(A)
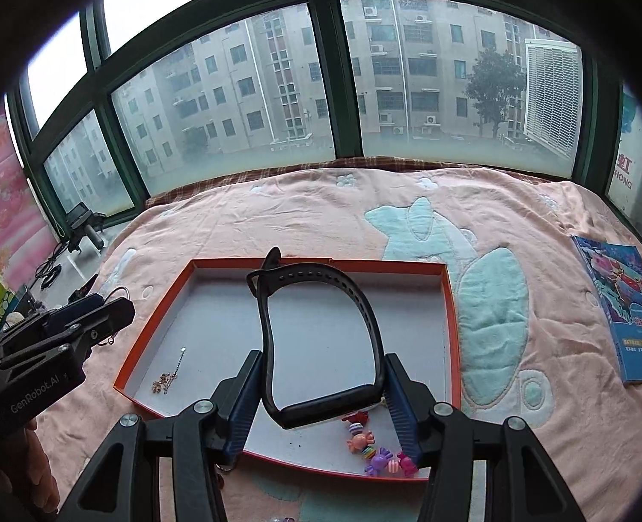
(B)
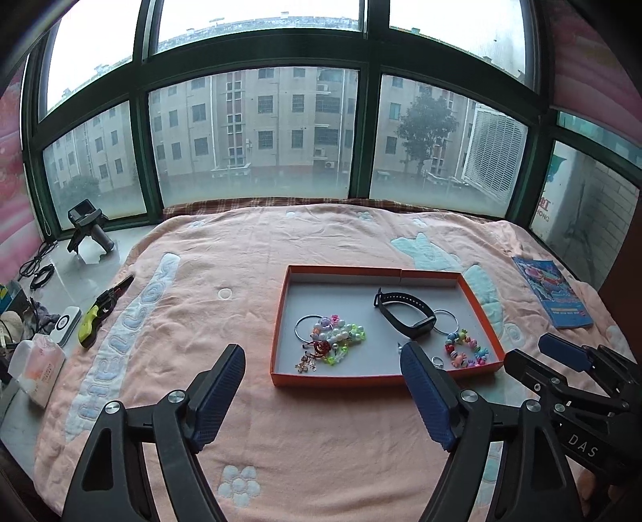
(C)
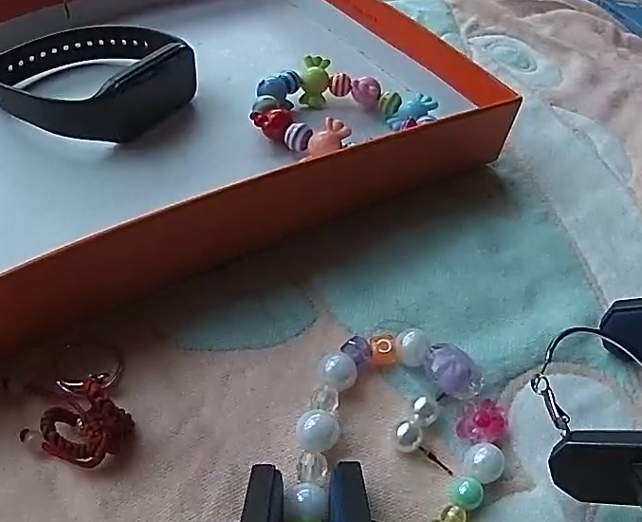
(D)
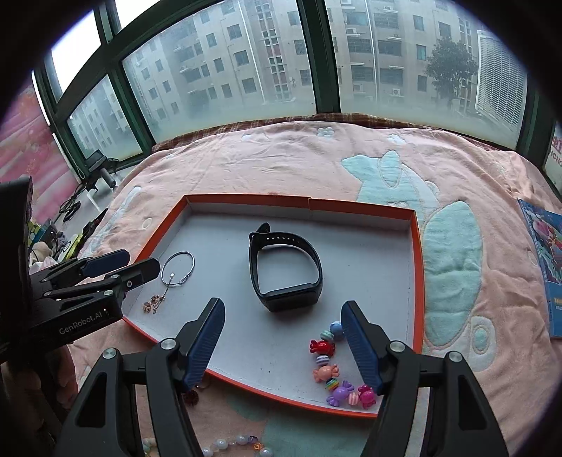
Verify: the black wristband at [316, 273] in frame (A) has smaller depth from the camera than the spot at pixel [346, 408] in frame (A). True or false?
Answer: false
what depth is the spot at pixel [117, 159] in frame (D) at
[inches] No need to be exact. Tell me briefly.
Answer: The spot at pixel [117, 159] in frame (D) sits about 28 in away.
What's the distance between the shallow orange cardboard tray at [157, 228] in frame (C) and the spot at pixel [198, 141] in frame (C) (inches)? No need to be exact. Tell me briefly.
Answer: It's about 3 in.
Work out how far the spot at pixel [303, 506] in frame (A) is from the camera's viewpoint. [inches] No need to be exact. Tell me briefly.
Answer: The camera is 5 in from the spot at pixel [303, 506] in frame (A).
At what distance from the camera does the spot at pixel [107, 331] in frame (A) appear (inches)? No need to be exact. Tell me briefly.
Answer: It's roughly 4 in from the lens.
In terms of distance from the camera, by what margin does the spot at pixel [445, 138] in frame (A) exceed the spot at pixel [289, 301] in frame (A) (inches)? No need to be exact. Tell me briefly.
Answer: Just about 8 in.
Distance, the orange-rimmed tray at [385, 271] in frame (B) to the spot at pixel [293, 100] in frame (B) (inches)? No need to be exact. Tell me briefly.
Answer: About 18 in apart.
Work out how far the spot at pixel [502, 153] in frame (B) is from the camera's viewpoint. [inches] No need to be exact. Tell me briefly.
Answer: It's about 22 in away.
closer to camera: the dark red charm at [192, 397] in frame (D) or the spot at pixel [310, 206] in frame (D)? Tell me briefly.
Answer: The dark red charm at [192, 397] in frame (D) is closest.
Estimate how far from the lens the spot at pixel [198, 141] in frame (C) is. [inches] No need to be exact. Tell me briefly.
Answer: It's about 8 in away.
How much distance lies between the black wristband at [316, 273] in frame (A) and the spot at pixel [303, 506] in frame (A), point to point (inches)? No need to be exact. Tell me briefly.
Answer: The distance is about 6 in.
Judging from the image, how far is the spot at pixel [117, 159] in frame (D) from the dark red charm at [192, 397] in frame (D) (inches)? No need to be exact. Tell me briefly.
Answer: I get 39 in.
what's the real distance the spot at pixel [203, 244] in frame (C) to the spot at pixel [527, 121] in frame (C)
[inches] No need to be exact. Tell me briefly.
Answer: They're about 6 in apart.
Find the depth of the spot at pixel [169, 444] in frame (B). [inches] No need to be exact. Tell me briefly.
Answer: About 2 in from the camera.
